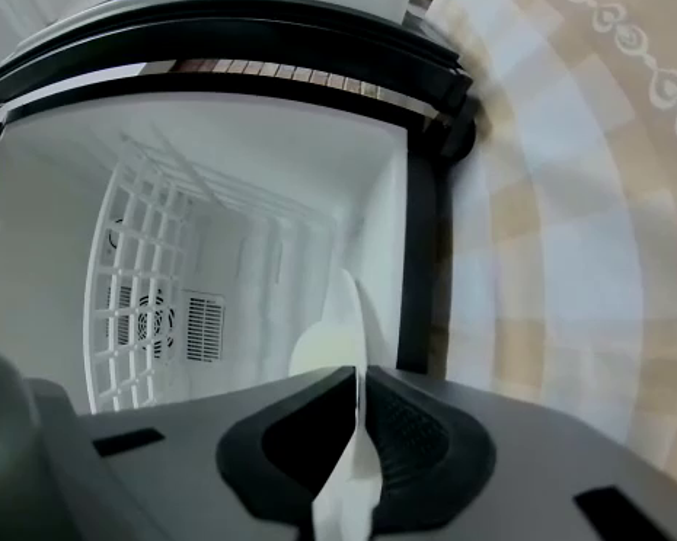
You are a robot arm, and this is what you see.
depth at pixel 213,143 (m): 0.147
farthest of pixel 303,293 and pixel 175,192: pixel 303,293
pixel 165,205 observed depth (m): 0.209
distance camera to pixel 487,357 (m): 0.113
